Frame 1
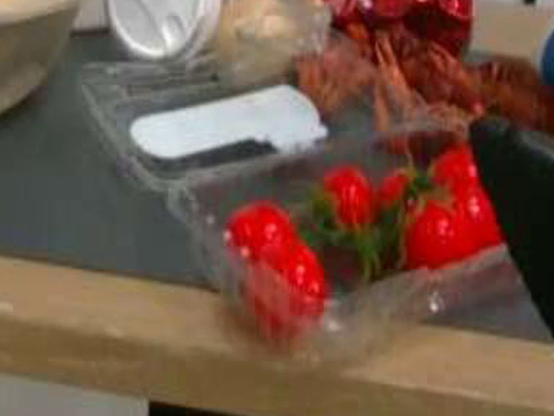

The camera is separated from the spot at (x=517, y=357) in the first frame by 0.301 m.
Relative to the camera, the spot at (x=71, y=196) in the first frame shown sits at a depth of 0.329 m.
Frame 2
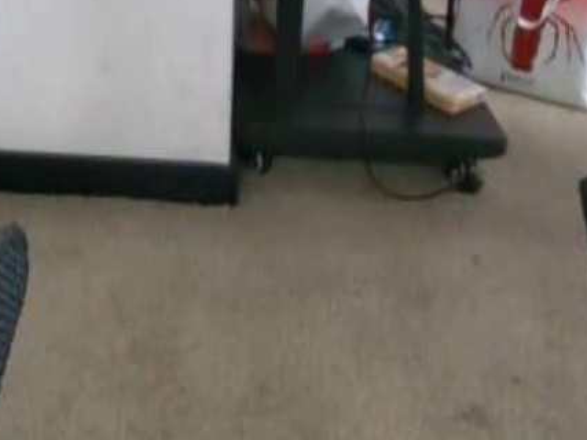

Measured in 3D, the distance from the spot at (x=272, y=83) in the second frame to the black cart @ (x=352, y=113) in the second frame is 0.136 m.
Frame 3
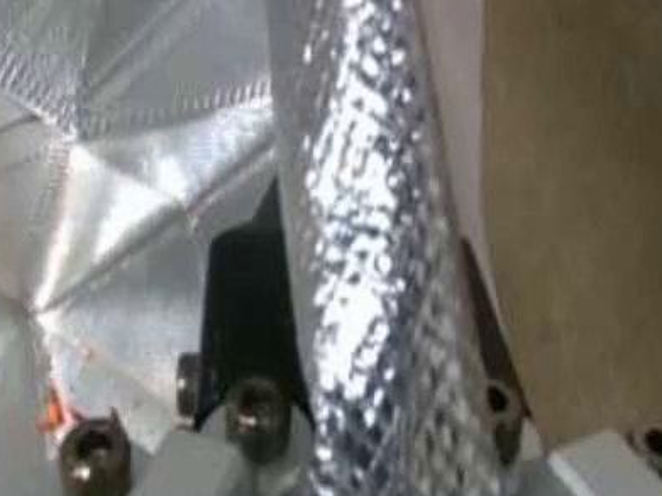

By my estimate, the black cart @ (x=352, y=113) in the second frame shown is 1.021 m from the camera.
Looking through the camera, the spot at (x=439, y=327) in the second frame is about 0.789 m away.
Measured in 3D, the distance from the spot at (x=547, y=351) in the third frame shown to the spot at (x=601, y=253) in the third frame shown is 0.113 m.
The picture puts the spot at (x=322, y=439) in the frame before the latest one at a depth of 0.650 m.
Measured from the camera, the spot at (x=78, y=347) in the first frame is 0.257 m away.
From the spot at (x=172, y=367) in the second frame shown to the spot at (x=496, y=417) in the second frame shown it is 0.330 m.
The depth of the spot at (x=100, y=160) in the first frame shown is 0.362 m.
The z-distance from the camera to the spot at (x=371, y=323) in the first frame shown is 0.257 m.
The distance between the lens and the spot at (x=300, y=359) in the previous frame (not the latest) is 0.726 m.
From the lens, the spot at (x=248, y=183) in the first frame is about 0.318 m away.
